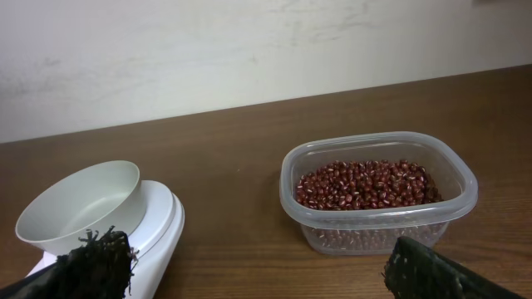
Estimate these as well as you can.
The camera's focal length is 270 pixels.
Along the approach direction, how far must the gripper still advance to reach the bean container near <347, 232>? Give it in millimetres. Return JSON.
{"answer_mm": 105}

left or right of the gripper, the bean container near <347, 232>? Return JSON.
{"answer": "right"}

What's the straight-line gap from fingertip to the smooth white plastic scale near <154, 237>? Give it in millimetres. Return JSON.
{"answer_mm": 222}

